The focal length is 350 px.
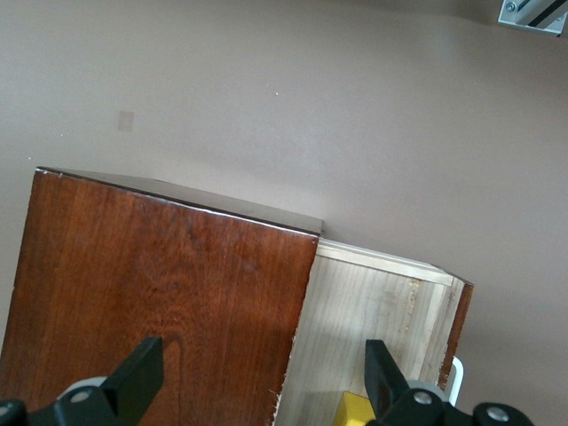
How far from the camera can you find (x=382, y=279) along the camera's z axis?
362 mm

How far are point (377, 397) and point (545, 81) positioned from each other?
0.505 meters

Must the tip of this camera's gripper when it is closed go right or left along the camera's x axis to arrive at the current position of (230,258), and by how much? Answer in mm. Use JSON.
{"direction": "left", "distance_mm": 37}

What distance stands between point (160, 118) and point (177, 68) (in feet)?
0.249

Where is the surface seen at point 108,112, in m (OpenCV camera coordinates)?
(-0.266, -0.156, 0.510)

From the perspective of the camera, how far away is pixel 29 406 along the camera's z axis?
0.313 metres

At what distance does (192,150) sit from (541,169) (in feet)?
1.574

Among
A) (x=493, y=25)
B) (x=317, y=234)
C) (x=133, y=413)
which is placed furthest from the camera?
(x=493, y=25)

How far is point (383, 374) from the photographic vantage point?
118 millimetres

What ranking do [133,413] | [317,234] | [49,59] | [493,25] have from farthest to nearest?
1. [49,59]
2. [493,25]
3. [317,234]
4. [133,413]

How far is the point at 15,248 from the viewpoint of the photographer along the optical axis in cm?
53.9

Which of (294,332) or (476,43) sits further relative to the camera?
(476,43)

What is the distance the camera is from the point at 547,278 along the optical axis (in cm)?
45.9

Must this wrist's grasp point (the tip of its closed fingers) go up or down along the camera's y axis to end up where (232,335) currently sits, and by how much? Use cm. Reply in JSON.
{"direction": "down", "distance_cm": 3.8}

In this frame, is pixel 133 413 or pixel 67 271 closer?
pixel 133 413

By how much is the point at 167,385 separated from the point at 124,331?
2.38 inches

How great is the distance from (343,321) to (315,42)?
0.370 metres

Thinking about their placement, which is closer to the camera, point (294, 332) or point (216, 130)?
point (294, 332)

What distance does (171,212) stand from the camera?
290 mm

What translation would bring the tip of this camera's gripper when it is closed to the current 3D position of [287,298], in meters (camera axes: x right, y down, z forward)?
(0.011, 0.005, 0.121)

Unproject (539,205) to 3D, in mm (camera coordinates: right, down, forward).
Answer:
(337, -15, 455)

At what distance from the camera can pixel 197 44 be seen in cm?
49.1

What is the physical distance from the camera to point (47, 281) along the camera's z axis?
0.305 m

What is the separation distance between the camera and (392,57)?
1.524ft

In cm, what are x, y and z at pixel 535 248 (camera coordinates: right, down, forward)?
(33.5, 4.2, 45.8)

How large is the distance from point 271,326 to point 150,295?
0.354 ft

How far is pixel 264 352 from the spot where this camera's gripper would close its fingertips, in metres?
0.136
